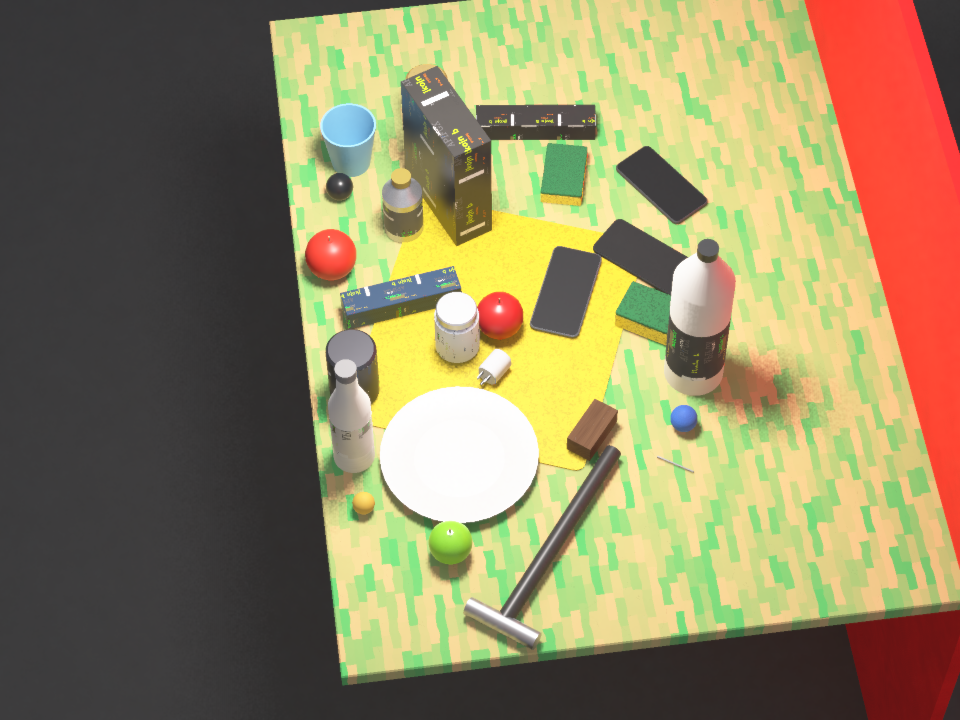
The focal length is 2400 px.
The distance separating the plate at 459,454 and the box at 398,297 is roughly 0.27 metres.
Straight-line distance, the can at 358,353 to the cup at 349,138: 0.48 metres.
In camera coordinates, the cup at 349,138 has a depth of 3.78 metres.
